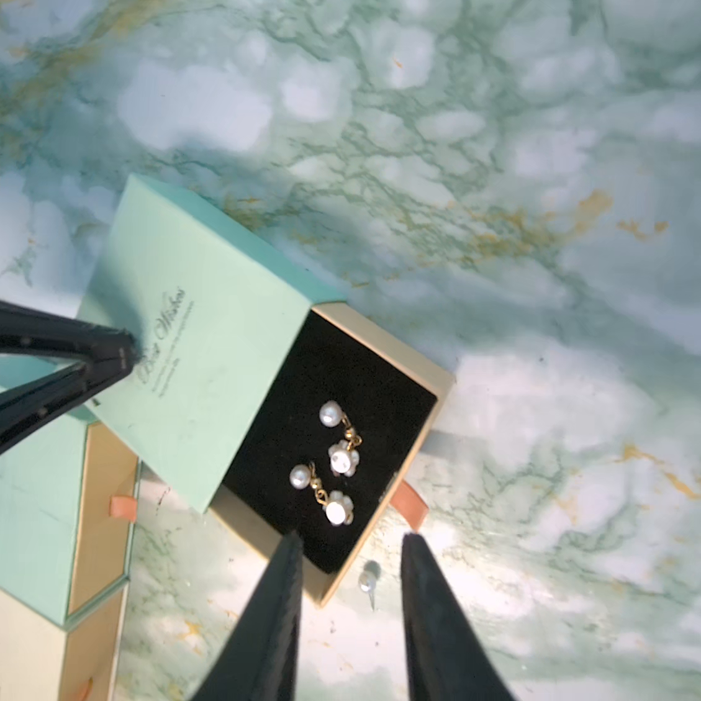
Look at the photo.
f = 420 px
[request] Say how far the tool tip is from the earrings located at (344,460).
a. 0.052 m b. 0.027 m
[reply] a.
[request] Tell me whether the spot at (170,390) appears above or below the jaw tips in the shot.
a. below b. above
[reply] b.
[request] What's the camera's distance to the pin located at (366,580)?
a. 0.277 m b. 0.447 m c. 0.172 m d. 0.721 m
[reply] c.
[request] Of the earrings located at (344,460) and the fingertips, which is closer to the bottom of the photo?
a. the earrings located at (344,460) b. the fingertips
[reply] b.
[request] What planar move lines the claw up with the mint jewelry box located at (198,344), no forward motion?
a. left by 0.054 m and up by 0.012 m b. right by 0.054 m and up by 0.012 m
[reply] a.
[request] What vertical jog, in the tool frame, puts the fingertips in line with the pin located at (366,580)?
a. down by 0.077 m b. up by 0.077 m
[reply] a.
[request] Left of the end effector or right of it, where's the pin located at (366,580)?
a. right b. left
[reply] a.
